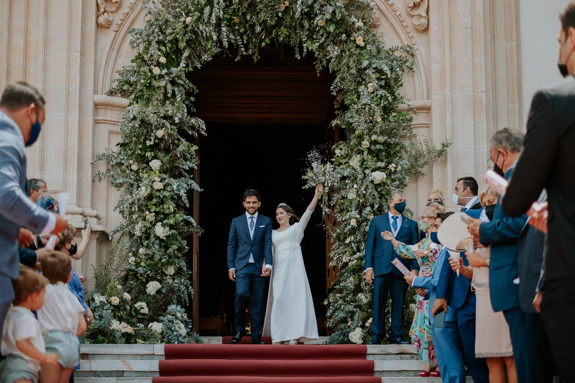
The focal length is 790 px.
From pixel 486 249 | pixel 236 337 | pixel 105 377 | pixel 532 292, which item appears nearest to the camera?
pixel 532 292

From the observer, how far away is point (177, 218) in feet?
35.4

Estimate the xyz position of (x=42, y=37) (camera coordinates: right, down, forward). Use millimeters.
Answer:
(-3451, -2173, 11047)

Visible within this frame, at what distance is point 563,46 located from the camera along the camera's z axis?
342cm

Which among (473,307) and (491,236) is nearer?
(491,236)

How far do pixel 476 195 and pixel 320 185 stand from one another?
11.5 ft

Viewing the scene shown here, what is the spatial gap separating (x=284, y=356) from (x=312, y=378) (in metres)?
1.12

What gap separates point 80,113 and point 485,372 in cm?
689

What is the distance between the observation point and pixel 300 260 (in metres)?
10.5

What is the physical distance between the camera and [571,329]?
318 centimetres

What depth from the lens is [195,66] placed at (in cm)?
1170

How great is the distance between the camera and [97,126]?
11.2 meters

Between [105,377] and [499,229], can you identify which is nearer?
[499,229]

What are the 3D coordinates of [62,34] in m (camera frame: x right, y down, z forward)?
(-3.19, -2.22, 11.10)

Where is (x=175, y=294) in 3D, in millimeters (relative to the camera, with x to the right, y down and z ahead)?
(-1532, 1404, 10736)

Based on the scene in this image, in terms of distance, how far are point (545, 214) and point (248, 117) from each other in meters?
12.7

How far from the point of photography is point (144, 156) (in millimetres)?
11101

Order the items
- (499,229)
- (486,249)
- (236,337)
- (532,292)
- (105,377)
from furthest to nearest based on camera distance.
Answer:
(236,337)
(105,377)
(486,249)
(499,229)
(532,292)

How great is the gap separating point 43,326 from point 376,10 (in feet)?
25.2

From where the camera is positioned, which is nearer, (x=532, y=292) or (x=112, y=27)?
(x=532, y=292)

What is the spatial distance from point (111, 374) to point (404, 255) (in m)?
3.47

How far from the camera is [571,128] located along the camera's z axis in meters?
3.22

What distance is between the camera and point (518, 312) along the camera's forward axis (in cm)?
490
